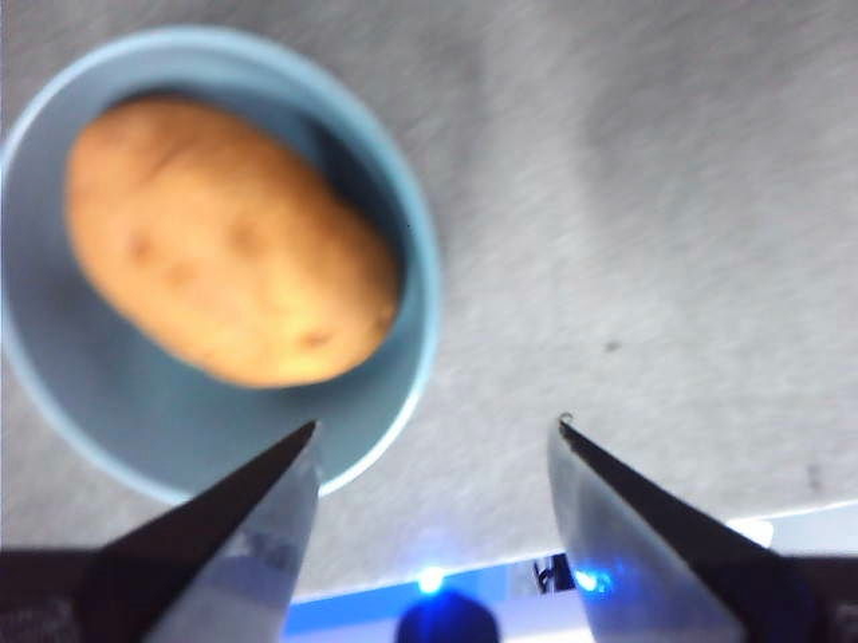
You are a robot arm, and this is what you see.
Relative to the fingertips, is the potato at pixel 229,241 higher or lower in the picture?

higher

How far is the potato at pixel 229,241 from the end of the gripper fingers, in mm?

68 millimeters

